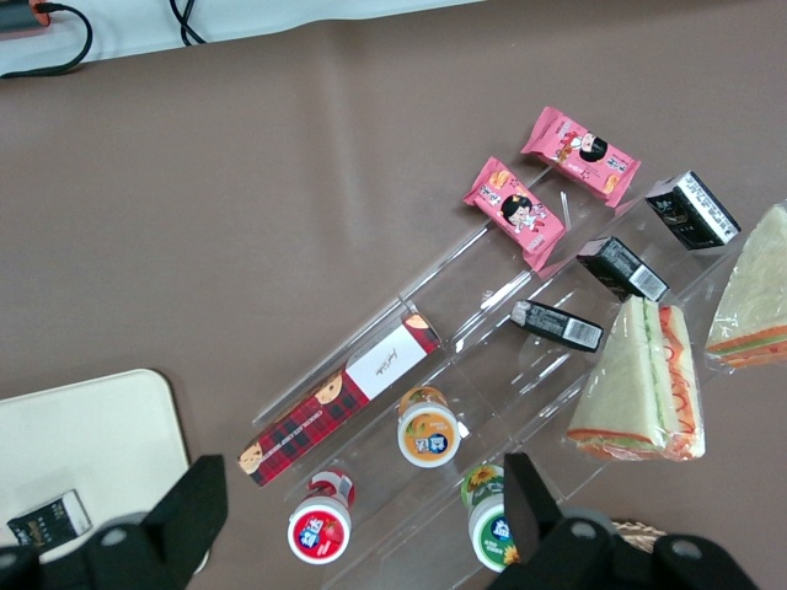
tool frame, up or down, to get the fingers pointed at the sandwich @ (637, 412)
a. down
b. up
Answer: a
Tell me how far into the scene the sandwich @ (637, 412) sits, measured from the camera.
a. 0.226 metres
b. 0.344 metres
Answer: b
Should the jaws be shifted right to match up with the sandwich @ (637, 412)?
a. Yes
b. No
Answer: a
